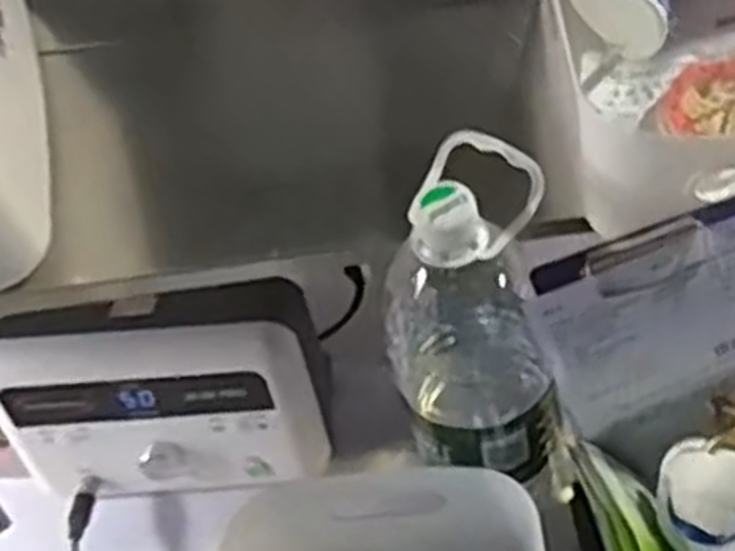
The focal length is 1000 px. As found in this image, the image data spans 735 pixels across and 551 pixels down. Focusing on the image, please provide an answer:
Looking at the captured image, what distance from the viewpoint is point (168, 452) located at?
741 millimetres

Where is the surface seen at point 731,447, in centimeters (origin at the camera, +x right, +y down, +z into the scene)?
(21.0, 10.0, 55.4)

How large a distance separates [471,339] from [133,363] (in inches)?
9.00

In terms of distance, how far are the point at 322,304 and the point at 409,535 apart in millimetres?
205

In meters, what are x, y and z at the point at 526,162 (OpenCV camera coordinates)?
(0.084, -0.059, 0.519)

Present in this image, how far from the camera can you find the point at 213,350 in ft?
2.268

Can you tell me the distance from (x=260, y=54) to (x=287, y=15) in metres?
0.033

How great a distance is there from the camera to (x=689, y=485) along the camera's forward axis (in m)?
0.547

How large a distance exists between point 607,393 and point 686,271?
93 mm

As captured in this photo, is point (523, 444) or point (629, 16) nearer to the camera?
point (629, 16)

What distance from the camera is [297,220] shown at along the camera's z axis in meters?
0.625

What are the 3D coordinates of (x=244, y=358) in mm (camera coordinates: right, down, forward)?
(-78, 56, 687)

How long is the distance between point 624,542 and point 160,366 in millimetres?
332

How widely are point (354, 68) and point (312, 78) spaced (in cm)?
2.9

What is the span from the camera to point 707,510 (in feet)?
1.763

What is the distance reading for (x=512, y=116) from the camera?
0.656m

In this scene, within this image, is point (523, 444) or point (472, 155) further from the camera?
point (523, 444)

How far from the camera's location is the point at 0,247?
0.603 m

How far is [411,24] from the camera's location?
68.0 centimetres

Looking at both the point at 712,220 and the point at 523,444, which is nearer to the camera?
the point at 712,220

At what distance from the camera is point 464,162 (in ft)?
1.778
